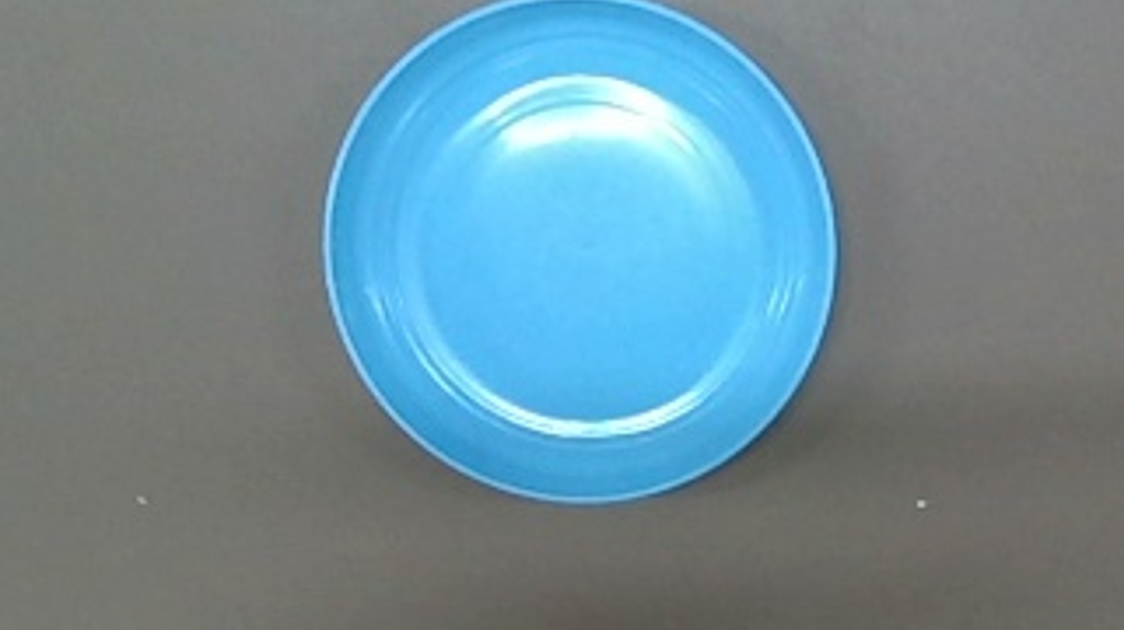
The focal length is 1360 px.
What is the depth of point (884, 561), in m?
0.57
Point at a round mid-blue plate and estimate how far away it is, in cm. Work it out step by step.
Position in the image: (576, 215)
Opposite edges: (327, 248), (835, 248)
Span in the image = 835 - 327 = 508 px
True span ≈ 19.7 cm
Distance = focal length · true span / span in the image = 1360 · 19.7 / 508 = 52.7 cm
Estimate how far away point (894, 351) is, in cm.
55.4
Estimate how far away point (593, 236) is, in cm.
54.1
